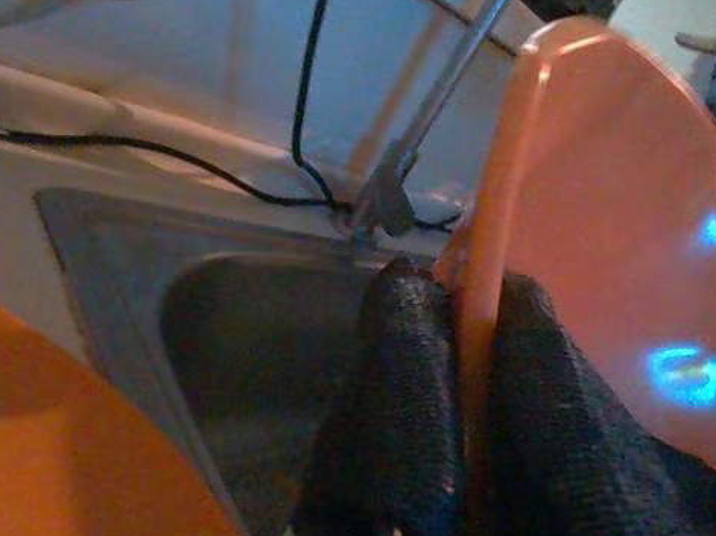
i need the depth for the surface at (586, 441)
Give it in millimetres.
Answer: 59 mm
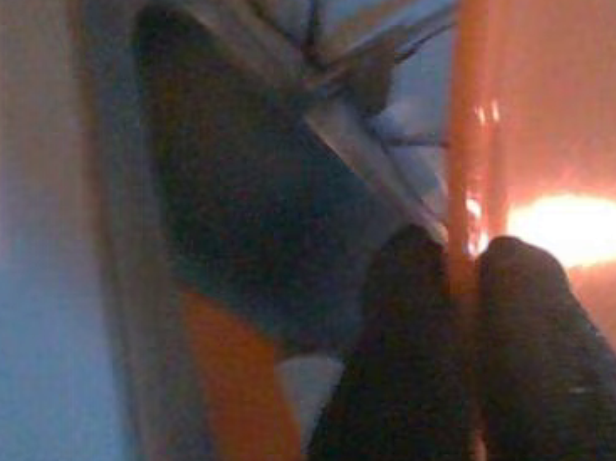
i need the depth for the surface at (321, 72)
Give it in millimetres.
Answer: 494 mm
